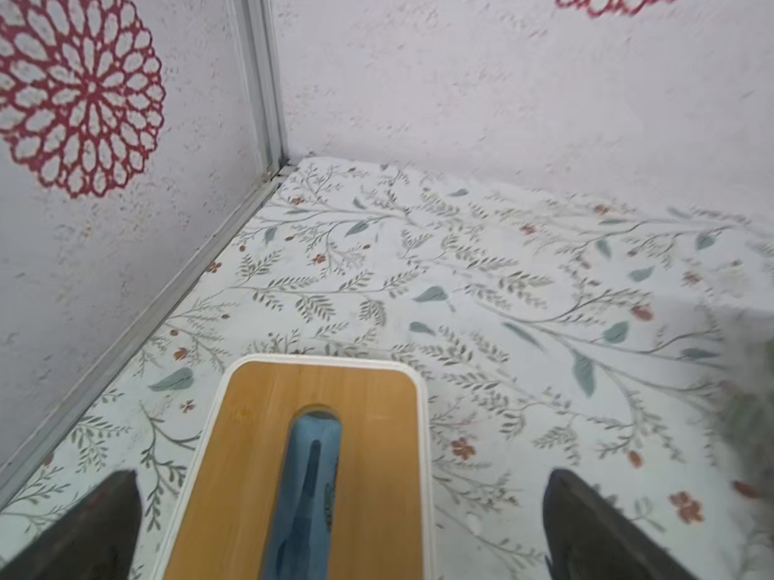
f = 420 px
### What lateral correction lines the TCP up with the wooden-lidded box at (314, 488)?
Left 0.018 metres

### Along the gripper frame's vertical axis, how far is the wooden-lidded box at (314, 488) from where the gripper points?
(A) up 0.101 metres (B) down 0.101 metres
B

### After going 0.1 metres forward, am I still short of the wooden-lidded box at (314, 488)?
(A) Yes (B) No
B

